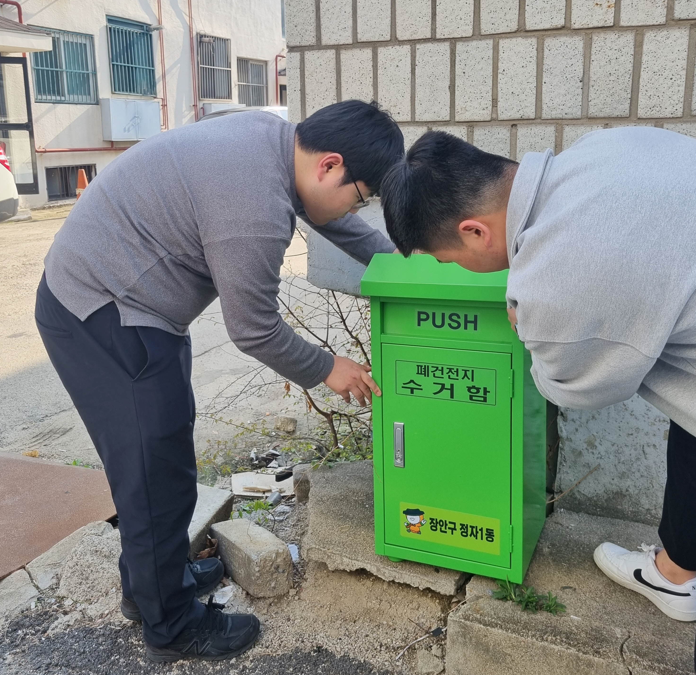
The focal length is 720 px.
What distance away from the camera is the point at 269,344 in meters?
1.97

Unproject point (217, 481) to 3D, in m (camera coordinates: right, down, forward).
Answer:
(-0.63, 0.69, 3.45)

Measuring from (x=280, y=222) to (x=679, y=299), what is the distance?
39.0 inches

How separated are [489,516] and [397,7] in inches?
76.8

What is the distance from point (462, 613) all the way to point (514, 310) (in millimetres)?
980

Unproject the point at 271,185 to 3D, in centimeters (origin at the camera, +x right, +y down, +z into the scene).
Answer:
(-20, -39, 185)

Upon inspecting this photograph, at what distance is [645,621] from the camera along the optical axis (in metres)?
2.03

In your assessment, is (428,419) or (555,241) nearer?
(555,241)

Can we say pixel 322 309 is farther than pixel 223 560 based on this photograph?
Yes

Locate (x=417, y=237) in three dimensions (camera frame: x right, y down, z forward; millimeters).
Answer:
(154, -224, 1599)

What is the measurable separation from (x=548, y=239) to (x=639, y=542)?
1.52 metres

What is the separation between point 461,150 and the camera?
1571mm

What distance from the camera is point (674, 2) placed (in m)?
2.34

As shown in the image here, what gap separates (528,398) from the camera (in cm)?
211

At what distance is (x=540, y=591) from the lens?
85.6 inches

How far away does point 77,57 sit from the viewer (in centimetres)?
1371

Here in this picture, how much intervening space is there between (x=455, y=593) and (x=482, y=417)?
2.06 feet

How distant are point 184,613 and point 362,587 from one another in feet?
2.00

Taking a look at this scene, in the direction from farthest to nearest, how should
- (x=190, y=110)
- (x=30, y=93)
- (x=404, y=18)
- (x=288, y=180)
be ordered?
(x=190, y=110), (x=30, y=93), (x=404, y=18), (x=288, y=180)

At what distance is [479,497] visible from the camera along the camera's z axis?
2.14m

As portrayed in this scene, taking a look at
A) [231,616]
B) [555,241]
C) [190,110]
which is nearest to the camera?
[555,241]

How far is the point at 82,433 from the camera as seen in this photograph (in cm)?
407

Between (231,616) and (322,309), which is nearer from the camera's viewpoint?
(231,616)
